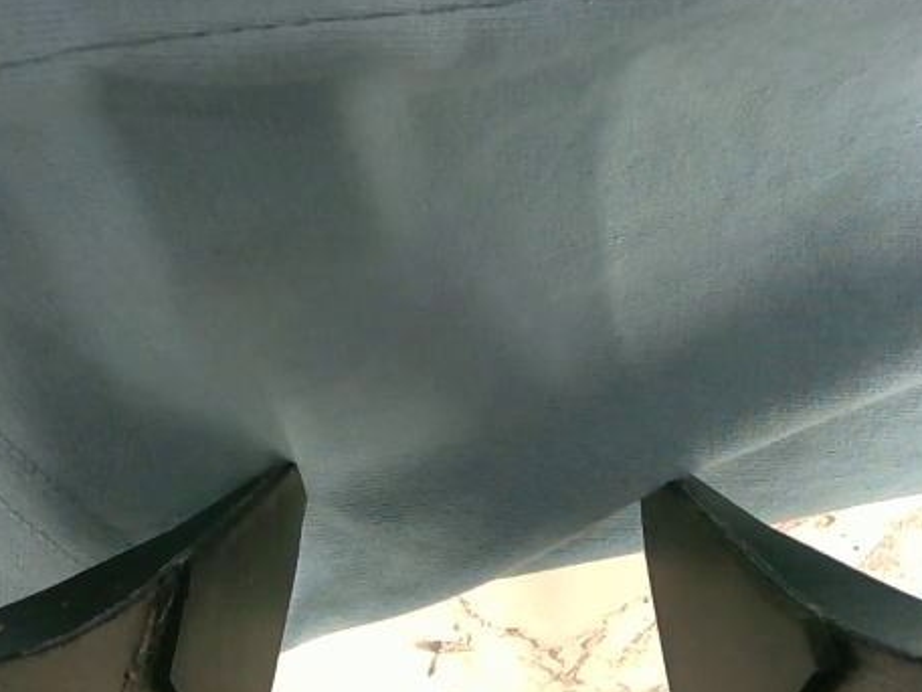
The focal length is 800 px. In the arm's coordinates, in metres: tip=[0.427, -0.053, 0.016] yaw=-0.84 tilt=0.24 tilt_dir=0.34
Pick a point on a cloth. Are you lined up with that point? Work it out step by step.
Cloth: at (506, 213)
Where the gripper would land: (462, 453)
Gap right in the image ≈ 0.008 m
Gap up in the image ≈ 0.051 m
Image right, in the arm's axes = (cos(yaw), sin(yaw)) = (cos(-0.84), sin(-0.84)) = (0.667, -0.745)
Image up, in the arm's axes = (-sin(yaw), cos(yaw)) = (0.745, 0.667)
Move = gap right × image right + gap up × image up = 0.008 × (0.667, -0.745) + 0.051 × (0.745, 0.667) = (0.043, 0.028) m
New position = tip + move = (0.427, -0.053) + (0.043, 0.028) = (0.470, -0.025) m
Distance to move = √(0.043² + 0.028²) = 0.051 m
Lined up (within 0.02 m)? 0.051 ≥ 0.02, so no
